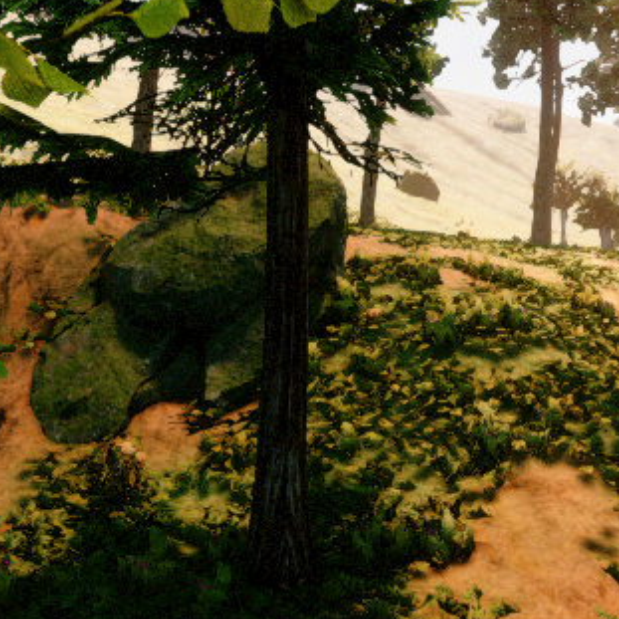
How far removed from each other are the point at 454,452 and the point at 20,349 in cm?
664

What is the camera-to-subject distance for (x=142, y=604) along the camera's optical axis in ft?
19.6

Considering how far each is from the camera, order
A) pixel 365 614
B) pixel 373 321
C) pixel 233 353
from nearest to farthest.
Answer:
pixel 365 614, pixel 233 353, pixel 373 321

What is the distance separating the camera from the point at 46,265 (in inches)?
433

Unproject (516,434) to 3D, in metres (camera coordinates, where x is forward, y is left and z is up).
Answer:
(8.19, -2.55, -1.47)

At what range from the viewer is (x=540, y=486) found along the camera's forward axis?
751 centimetres

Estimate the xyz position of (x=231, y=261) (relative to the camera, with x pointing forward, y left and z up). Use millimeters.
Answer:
(10197, 1252, 825)

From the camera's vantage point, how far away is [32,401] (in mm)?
9409

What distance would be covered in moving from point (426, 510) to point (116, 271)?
6244 millimetres

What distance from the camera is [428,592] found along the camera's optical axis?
618 cm

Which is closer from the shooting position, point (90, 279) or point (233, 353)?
point (233, 353)

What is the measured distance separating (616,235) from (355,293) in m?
46.0

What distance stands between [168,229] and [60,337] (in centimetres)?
251

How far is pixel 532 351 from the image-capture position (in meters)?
9.79

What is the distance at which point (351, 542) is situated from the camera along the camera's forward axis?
22.9 feet

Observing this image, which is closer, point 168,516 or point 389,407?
point 168,516

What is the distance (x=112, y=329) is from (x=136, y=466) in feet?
8.06

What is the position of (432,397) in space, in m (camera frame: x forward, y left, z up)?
(8.95, -1.67, -1.12)

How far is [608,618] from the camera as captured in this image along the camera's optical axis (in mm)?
5408

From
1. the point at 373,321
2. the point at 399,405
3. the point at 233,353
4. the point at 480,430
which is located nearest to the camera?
the point at 480,430

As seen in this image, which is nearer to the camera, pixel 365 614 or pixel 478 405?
pixel 365 614

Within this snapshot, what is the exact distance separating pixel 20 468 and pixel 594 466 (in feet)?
22.9

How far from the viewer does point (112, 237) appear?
38.6 ft
